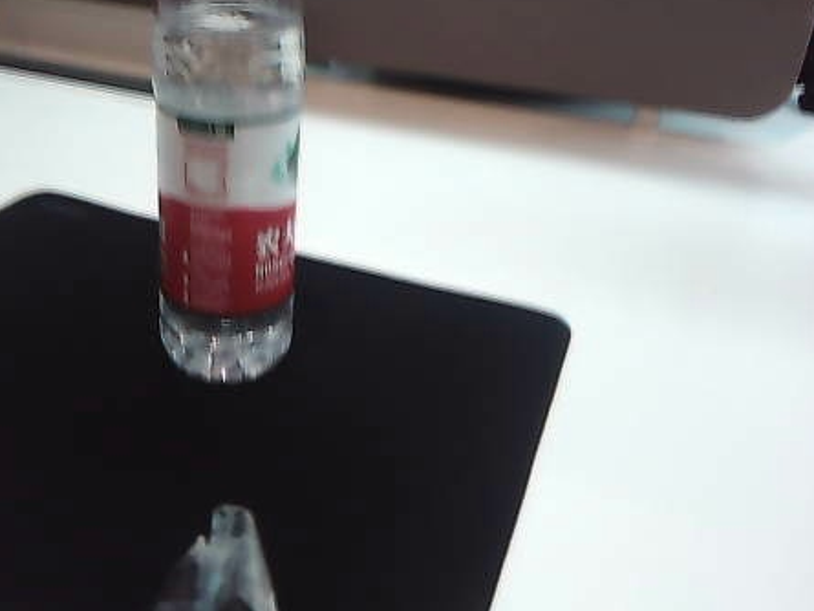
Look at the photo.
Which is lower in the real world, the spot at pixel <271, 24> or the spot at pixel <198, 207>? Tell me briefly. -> The spot at pixel <198, 207> is lower.
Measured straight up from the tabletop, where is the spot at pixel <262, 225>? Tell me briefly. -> It's 83 millimeters up.
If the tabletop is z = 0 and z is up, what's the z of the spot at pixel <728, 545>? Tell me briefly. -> Its height is 0 millimeters.
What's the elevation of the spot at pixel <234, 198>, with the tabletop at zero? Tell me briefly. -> It's 98 millimeters up.
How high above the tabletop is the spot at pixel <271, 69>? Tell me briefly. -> It's 150 millimeters up.
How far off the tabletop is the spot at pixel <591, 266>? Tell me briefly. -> It's 0 millimeters up.
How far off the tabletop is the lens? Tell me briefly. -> The camera is at 243 millimeters.
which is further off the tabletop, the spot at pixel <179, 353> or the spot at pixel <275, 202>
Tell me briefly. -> The spot at pixel <275, 202> is higher.
